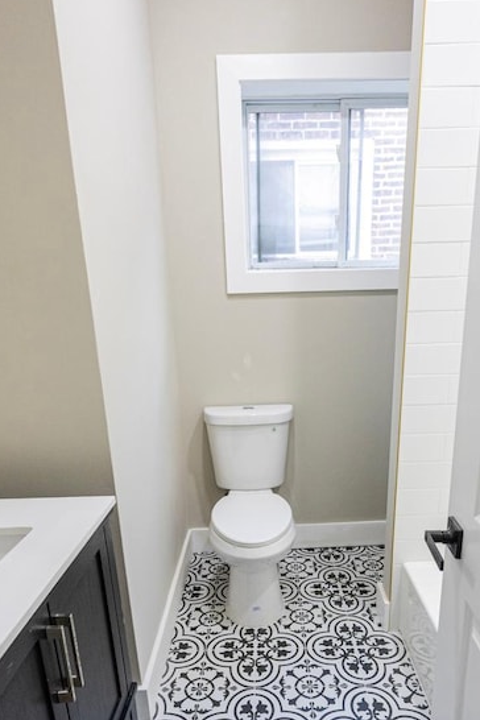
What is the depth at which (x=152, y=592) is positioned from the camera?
1.63 m

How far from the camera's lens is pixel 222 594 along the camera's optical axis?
2.11 meters

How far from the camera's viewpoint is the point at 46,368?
127 centimetres

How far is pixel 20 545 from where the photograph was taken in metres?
1.00

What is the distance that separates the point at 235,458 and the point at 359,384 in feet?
2.19

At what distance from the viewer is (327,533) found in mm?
2464

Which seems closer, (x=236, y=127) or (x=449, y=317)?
(x=449, y=317)

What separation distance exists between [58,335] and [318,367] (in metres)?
1.33

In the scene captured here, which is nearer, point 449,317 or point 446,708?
point 446,708

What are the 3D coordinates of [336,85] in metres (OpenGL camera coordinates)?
(0.39, 1.06, -2.23)

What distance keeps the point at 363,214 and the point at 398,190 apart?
182mm

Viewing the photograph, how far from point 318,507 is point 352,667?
34.6 inches

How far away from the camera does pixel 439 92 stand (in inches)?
60.4

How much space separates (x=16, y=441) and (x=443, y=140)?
1.43m

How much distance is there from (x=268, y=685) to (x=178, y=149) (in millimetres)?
2087

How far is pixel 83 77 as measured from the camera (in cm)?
135

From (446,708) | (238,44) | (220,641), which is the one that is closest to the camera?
(446,708)

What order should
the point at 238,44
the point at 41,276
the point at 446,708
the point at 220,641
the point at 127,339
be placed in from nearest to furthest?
the point at 446,708
the point at 41,276
the point at 127,339
the point at 220,641
the point at 238,44

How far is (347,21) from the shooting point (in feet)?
7.12

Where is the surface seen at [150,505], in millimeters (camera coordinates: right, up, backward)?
(-304, -510, -1691)

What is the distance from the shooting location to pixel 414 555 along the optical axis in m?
1.72

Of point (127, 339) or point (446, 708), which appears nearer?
point (446, 708)

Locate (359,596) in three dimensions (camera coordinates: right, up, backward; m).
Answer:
(0.52, -1.04, -2.05)
